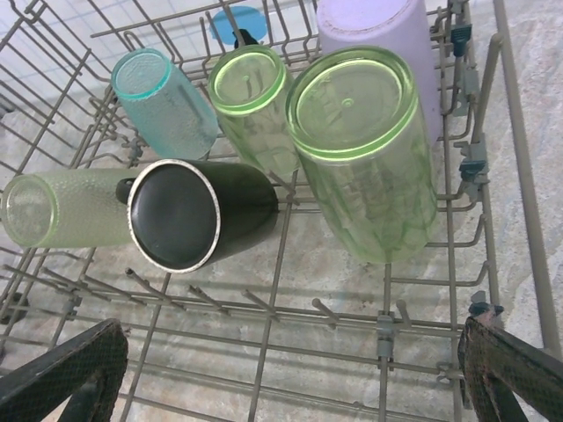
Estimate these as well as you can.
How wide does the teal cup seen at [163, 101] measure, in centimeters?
7cm
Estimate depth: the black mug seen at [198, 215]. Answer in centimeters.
23cm
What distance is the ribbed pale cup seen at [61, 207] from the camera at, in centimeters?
26cm
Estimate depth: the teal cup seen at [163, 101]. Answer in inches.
12in
